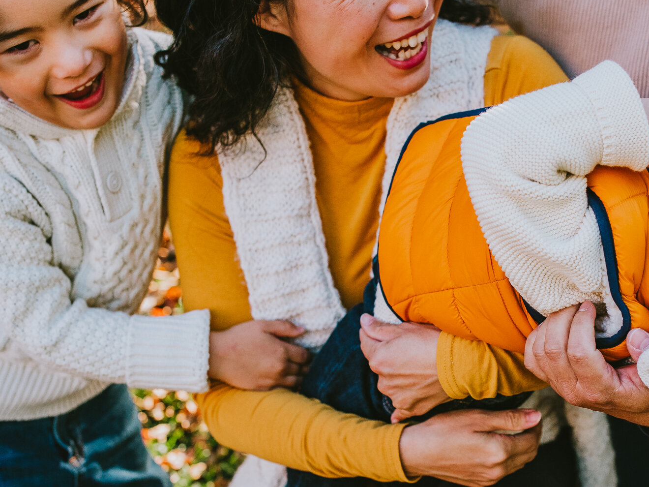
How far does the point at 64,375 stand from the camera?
2562mm

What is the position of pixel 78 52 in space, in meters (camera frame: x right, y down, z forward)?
(-0.61, -0.48, 2.23)

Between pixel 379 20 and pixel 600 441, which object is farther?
pixel 600 441

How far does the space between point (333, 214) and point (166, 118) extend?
0.56m

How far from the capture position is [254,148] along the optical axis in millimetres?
2408

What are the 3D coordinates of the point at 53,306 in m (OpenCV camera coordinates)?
(-0.71, 0.17, 2.33)

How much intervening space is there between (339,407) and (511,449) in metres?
0.50

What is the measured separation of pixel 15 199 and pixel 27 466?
0.84 meters

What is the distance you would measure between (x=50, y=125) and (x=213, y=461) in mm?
1771

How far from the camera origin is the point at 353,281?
2.58m

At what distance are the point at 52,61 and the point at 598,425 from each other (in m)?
1.81

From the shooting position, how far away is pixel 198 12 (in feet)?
7.59

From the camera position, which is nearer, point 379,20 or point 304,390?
point 379,20

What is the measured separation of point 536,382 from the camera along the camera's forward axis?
2178 millimetres

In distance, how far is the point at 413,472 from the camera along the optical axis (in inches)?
87.3

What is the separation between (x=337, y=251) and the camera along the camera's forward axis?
2.55 metres

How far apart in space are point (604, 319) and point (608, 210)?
268 mm

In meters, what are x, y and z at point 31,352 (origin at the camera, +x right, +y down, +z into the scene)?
(-0.77, 0.29, 2.35)

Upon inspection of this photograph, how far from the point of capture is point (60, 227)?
2.39 metres

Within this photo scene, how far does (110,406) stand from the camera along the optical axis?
2871 millimetres
